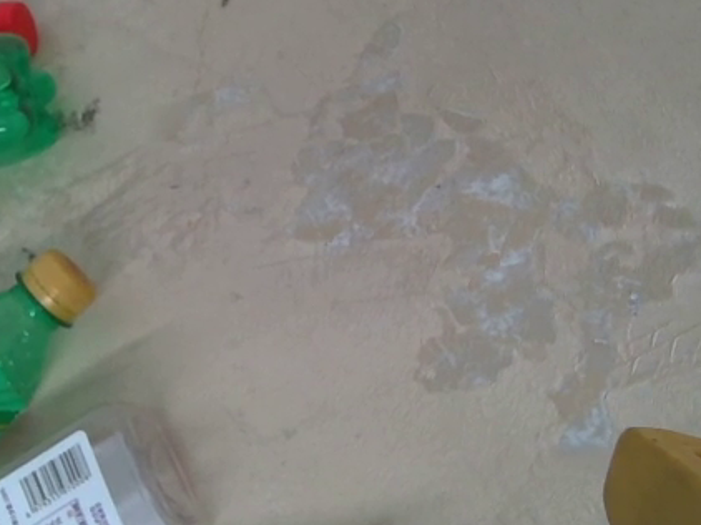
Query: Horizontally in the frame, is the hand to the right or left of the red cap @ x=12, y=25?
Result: Right.
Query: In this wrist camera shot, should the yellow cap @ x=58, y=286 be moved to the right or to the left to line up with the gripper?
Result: Right.
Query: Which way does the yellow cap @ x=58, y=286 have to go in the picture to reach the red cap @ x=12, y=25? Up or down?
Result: Up.
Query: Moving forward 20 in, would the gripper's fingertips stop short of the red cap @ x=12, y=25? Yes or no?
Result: No.
